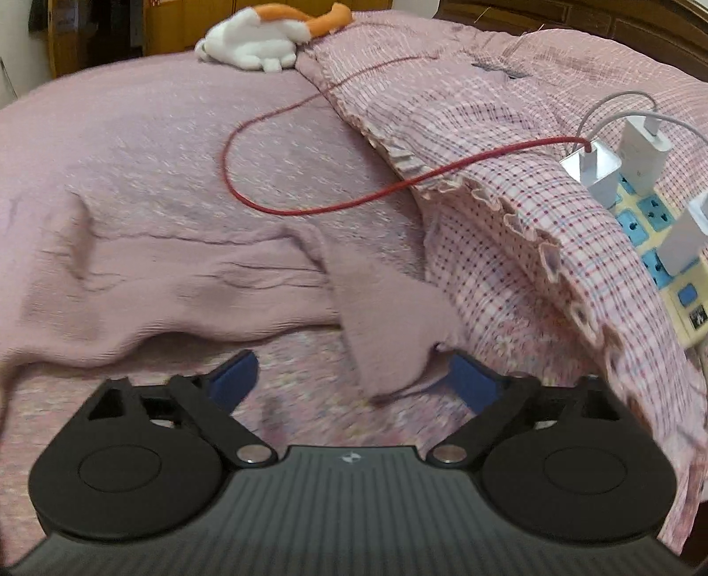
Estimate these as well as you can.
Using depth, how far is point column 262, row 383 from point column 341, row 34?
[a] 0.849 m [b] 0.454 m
a
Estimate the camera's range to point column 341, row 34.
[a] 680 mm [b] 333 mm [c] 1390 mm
a
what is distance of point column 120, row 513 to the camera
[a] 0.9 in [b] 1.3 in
b
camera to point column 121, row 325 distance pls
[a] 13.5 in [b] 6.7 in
b
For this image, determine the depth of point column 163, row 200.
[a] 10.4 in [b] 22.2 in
a
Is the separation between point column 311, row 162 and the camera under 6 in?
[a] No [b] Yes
a
